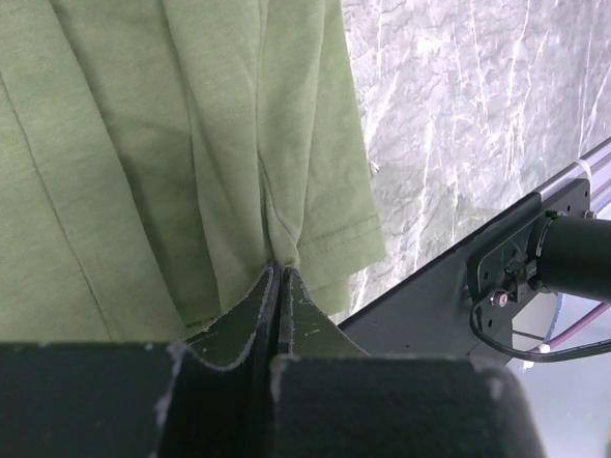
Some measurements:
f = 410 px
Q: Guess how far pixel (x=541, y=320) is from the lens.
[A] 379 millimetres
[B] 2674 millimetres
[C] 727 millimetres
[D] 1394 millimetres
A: A
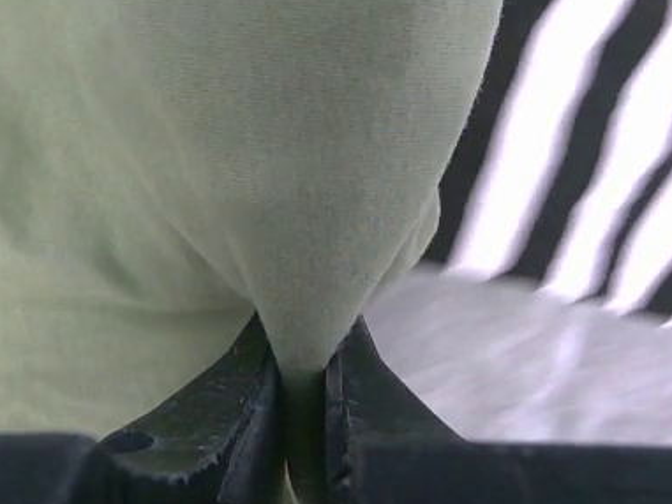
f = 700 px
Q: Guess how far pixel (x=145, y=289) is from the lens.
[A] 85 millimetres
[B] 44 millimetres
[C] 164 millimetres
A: C
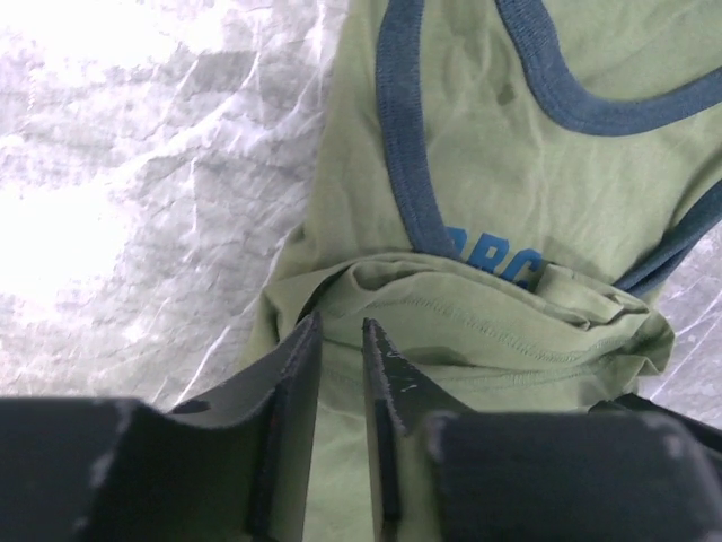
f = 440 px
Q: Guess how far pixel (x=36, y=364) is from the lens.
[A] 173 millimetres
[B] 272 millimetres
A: A
